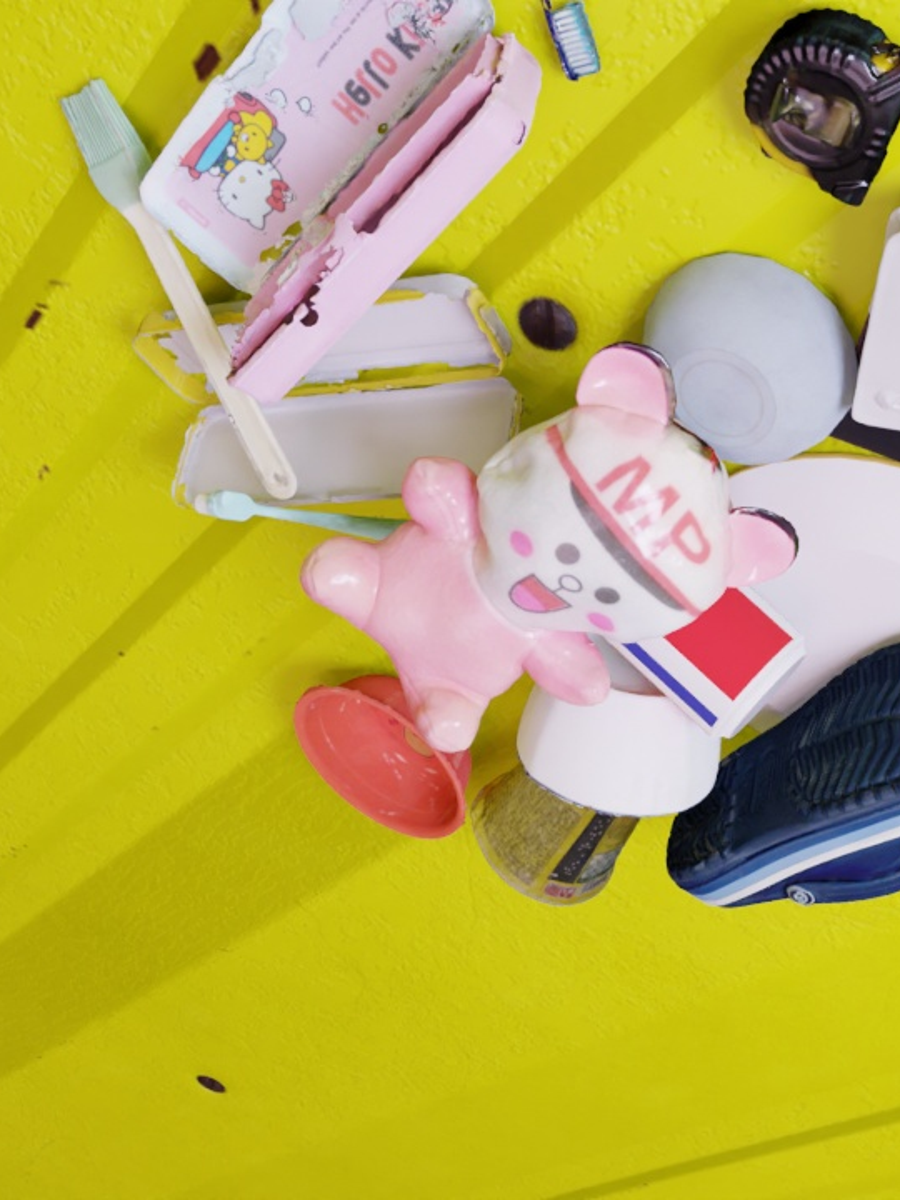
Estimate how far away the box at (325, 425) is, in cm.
77.7
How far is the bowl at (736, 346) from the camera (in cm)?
70.9
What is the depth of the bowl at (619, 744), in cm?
84.5
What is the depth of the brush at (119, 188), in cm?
75.9
